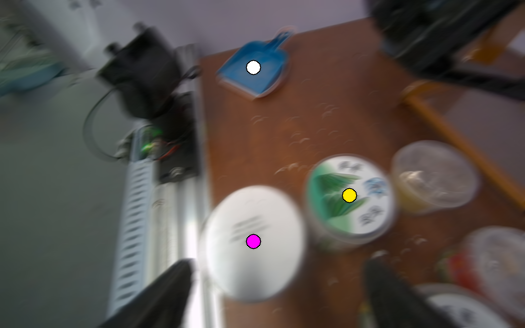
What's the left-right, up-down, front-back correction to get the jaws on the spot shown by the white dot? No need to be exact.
5 cm left / 9 cm up / 42 cm forward.

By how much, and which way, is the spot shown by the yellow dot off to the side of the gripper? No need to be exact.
8 cm right.

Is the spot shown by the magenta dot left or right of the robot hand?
Left.

